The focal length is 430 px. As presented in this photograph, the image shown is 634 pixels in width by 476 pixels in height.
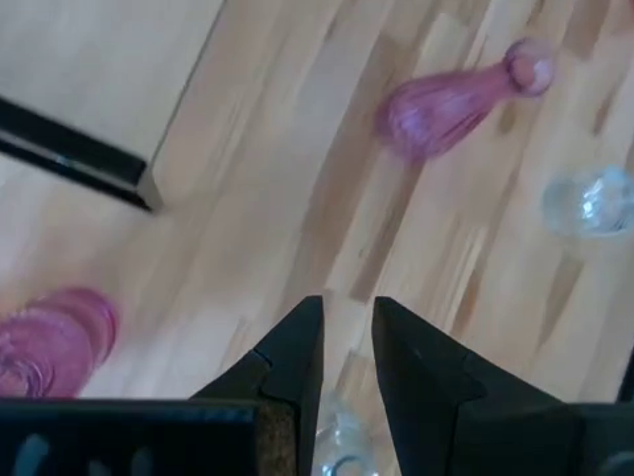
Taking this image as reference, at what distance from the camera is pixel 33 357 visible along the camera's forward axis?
0.677 ft

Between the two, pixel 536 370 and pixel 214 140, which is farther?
pixel 536 370

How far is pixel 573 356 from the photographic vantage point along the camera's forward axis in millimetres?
449

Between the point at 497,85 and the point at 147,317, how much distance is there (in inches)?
11.58

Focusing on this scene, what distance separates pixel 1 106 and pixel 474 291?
0.385m

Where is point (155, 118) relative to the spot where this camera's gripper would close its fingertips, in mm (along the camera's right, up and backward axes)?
(-82, 73, -81)

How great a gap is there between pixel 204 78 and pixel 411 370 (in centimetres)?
32.0

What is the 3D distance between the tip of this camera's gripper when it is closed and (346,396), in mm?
291

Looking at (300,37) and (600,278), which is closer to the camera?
(300,37)

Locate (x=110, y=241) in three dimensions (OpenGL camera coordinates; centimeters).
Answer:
(-15.5, -0.3, -31.8)

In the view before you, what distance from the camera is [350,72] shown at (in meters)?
0.375

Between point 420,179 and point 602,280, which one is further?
point 602,280

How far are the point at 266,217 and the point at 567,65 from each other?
356mm

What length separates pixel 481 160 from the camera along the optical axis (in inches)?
16.32

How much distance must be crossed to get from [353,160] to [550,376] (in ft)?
0.996

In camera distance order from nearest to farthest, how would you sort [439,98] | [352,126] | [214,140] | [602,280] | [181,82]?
[181,82] → [439,98] → [214,140] → [352,126] → [602,280]

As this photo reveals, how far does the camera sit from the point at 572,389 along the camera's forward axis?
0.448m

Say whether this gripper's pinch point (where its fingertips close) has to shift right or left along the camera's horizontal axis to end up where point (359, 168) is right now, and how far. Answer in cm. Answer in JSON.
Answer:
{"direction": "right", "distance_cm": 2.8}

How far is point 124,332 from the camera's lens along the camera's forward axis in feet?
1.055

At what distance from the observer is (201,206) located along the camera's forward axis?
33.8cm

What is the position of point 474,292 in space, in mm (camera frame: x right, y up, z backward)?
(152, -53, -412)

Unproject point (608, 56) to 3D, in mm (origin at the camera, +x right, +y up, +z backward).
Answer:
(315, 196, -462)

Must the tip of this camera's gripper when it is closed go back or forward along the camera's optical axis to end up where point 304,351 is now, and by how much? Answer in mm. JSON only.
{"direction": "back", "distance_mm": 35}

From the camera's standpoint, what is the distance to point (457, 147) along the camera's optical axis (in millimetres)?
407

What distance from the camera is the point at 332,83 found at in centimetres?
37.0

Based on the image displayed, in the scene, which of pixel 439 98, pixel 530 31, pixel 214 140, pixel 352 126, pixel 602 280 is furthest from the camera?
pixel 602 280

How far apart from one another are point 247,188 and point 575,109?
0.355 meters
